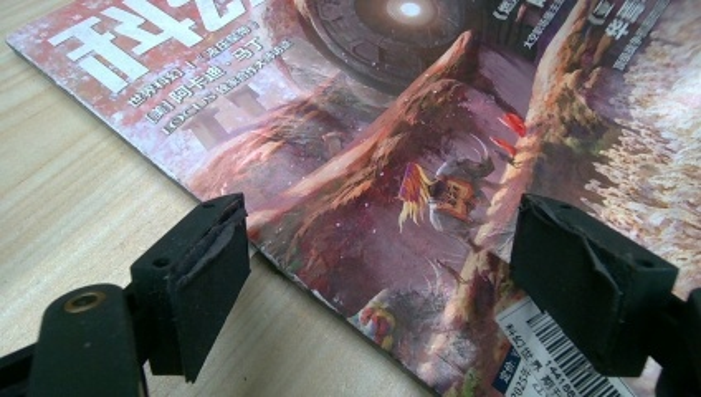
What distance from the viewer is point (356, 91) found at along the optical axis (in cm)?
13.1

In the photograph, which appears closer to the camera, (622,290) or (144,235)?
(622,290)

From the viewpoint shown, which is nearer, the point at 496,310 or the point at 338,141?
the point at 496,310

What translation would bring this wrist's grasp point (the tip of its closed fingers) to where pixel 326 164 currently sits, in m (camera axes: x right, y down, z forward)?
(-0.017, -0.018, 0.001)

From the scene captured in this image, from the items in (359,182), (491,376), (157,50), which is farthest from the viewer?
(157,50)

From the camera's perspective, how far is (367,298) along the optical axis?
0.095 metres

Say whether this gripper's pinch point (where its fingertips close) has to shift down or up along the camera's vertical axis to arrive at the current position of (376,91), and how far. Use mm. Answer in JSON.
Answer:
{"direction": "up", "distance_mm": 47}

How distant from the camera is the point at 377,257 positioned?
0.101 m

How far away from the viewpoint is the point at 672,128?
0.443 ft

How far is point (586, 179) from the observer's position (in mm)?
120

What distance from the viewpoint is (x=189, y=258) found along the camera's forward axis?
0.063 metres

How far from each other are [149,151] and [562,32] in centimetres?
17.5

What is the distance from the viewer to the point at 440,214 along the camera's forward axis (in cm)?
10.9

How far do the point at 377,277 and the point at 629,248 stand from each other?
0.056 m

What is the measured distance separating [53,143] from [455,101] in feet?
0.459

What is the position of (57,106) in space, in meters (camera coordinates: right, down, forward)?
(-0.104, -0.033, 0.127)

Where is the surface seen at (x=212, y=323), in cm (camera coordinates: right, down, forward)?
(-2.7, 2.4, 7.0)

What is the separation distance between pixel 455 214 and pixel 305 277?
0.049 m

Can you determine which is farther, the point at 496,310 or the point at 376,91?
the point at 376,91

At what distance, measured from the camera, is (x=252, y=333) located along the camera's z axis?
0.094m

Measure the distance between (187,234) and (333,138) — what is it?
64 millimetres

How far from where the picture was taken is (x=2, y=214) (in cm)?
10.5

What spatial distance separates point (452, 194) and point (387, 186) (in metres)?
0.020

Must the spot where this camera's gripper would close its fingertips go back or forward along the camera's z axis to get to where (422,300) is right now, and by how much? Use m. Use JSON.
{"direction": "back", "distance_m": 0.018}

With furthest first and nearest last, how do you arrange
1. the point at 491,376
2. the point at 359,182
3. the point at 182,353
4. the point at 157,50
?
the point at 157,50 > the point at 359,182 > the point at 491,376 > the point at 182,353

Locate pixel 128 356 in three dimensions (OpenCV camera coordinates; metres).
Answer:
(-0.029, 0.020, 0.046)

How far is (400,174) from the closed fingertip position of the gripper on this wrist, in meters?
0.017
